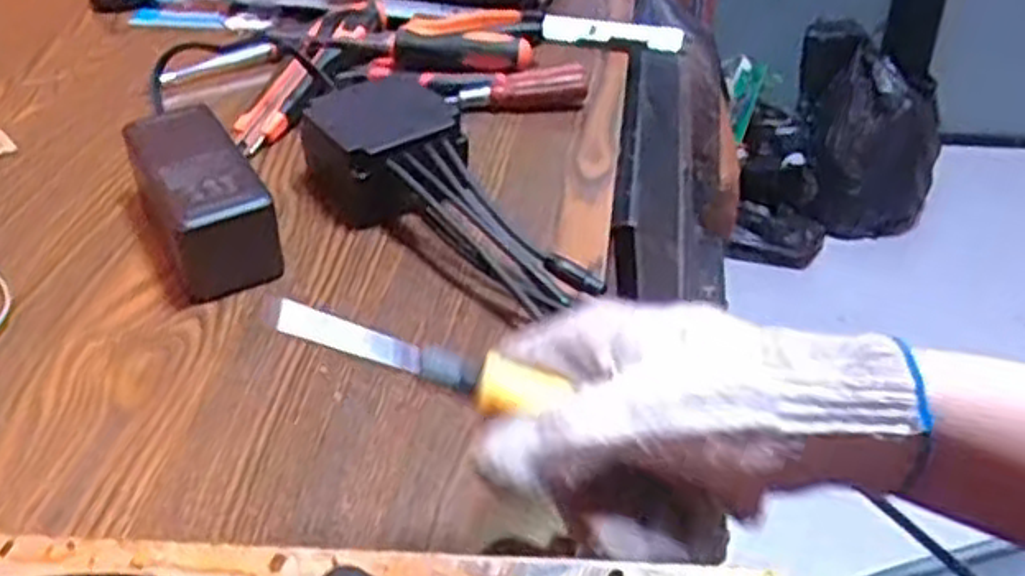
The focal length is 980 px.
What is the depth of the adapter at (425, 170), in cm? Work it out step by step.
Edge pixels: (342, 86), (534, 318)
Real size ~ 16.4 cm
Size in pixels = sqrt((534 - 342)**2 + (318 - 86)**2) = 301 px
Distance from the camera = focal length * real size / size in pixels = 980 * 16.4 / 301 = 53.4 cm
